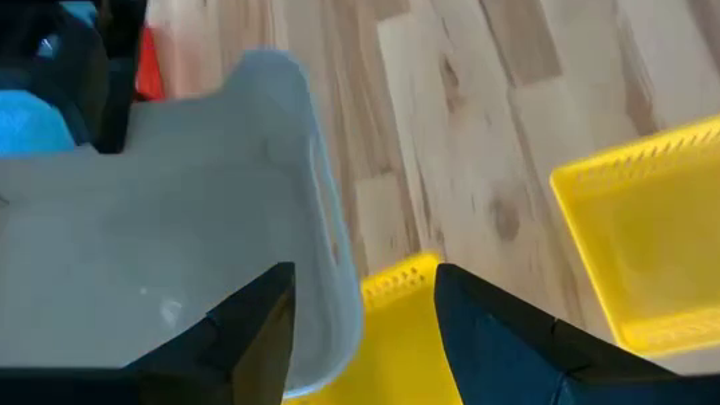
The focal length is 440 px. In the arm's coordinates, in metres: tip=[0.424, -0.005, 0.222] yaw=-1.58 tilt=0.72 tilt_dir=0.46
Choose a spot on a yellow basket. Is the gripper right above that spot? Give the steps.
Yellow basket: pixel (657, 199)
Going straight down, the gripper lands at: (465, 317)
Gap right in the picture ≈ 0.129 m
Gap up in the picture ≈ 0.073 m
Picture right, in the arm's axes = (cos(yaw), sin(yaw)) = (cos(-1.58), sin(-1.58)) = (-0.009, -1.000)
Picture up, in the arm's axes = (-sin(yaw), cos(yaw)) = (1.000, -0.009)
Move = gap right * picture right + gap up * picture up = 0.129 * (-0.009, -1.000) + 0.073 * (1.000, -0.009) = (0.072, -0.130) m
Goal = tip + move = (0.424, -0.005) + (0.072, -0.130) = (0.496, -0.135) m
Distance to move = sqrt(0.072^2 + (-0.130)^2) = 0.149 m
Lined up (within 0.02 m)? 0.149 >= 0.02, so no
